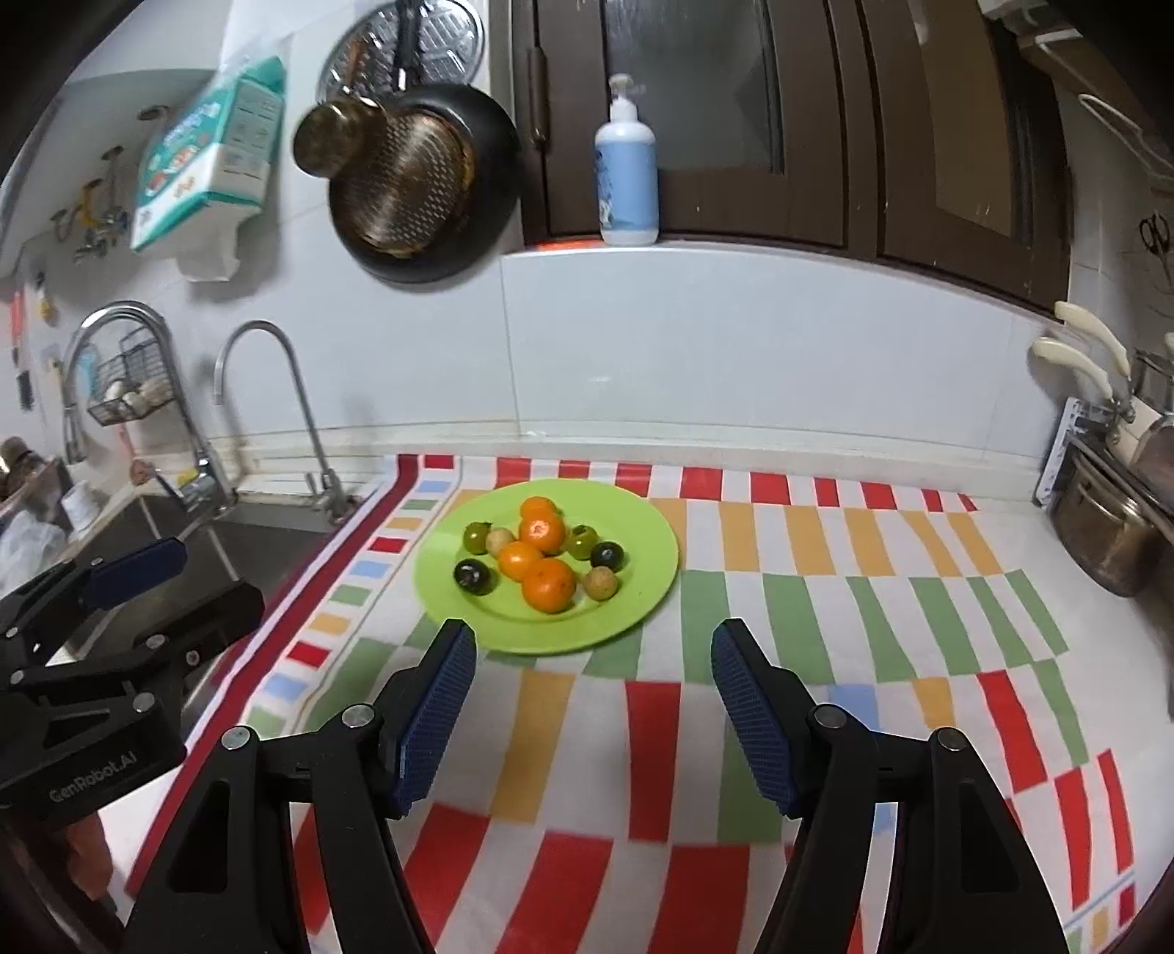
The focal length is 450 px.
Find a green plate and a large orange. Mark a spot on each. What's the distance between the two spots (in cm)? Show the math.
Green plate: at (503, 621), depth ≈ 31.9 cm
Large orange: at (548, 588), depth ≈ 31.8 cm
Gap across the image ≈ 4.2 cm
Depth gap = 31.9 - 31.8 = 0.1 cm
Straight-line distance = √(gap across the image² + depth gap²) = √(4.2² + 0.1²) = 4.2 cm
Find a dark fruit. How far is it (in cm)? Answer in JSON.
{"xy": [605, 555], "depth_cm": 35.3}
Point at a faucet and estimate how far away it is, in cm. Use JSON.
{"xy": [336, 501], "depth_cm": 47.6}
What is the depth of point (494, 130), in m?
0.297
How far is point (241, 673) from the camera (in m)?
0.271
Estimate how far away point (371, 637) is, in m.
0.316
